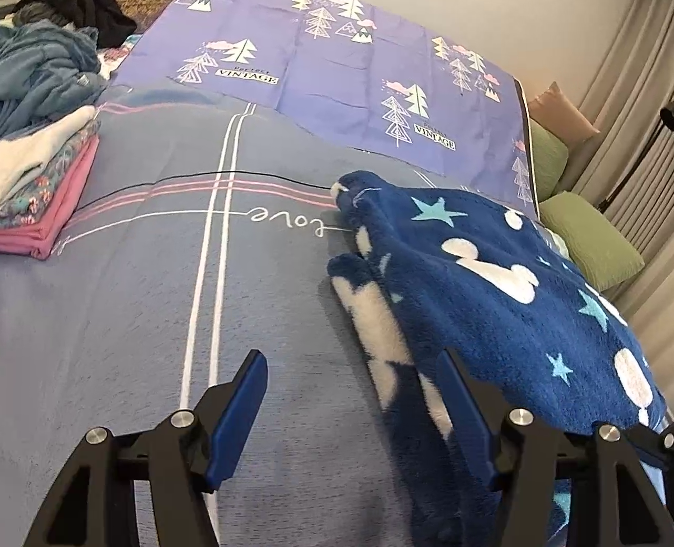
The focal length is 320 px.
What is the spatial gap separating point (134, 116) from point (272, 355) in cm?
51.7

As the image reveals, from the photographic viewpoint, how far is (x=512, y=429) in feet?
0.22

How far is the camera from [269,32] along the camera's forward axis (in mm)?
817

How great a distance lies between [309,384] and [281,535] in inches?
3.09

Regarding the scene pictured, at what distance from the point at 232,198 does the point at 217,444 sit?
0.23 m

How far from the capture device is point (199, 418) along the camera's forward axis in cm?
7.6

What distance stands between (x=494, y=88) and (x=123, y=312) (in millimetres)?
1490

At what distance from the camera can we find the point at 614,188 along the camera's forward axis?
3.542 feet

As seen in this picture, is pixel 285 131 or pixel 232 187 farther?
pixel 285 131

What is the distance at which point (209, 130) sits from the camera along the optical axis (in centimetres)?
38.1

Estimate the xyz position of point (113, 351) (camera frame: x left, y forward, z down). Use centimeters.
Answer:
(11.5, 13.3, 4.0)

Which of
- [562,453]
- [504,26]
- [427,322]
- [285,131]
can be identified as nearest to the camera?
[562,453]

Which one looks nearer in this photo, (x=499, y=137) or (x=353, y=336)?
(x=353, y=336)

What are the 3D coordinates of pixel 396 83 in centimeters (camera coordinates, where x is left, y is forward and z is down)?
(-18.7, 91.4, -62.3)

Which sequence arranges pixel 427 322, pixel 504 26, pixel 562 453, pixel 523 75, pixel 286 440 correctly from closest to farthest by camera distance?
pixel 562 453, pixel 286 440, pixel 427 322, pixel 504 26, pixel 523 75

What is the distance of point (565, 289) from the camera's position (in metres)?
0.24

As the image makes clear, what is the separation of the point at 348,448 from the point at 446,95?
119.4 centimetres

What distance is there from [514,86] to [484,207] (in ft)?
4.38

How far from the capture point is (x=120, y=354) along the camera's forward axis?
0.438 ft

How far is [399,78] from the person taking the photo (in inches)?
36.55

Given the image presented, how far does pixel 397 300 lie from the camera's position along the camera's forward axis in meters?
0.17

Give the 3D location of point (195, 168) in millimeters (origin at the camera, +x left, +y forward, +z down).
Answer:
(145, 295, -106)

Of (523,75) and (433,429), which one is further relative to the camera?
(523,75)
